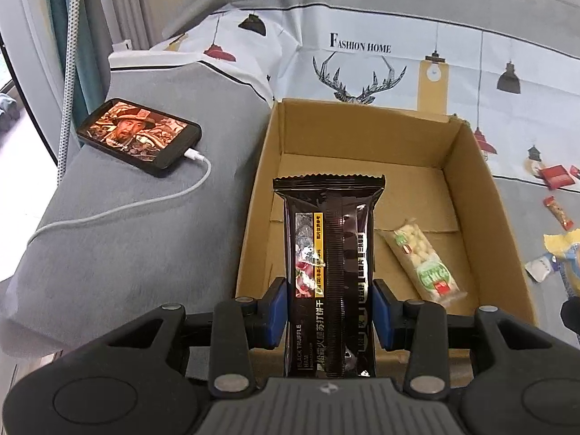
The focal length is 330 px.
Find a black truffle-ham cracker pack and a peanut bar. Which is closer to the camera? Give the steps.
Black truffle-ham cracker pack: at (329, 260), depth ≈ 14.7 cm
Peanut bar: at (423, 260), depth ≈ 38.8 cm
Comparison: 14.7 < 38.8
Answer: black truffle-ham cracker pack
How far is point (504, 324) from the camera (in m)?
0.08
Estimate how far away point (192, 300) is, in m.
0.29
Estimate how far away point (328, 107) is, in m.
0.46
